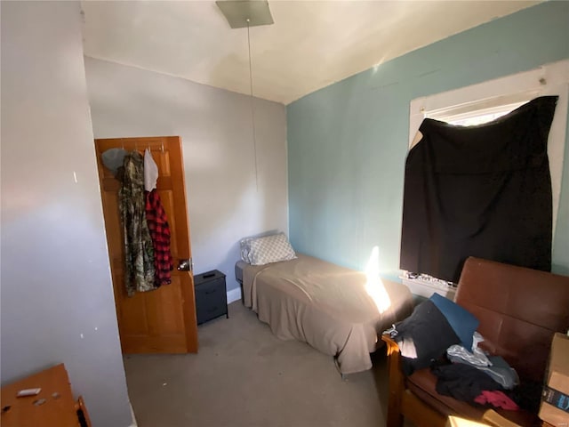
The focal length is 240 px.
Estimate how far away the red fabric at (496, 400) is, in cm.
114.7
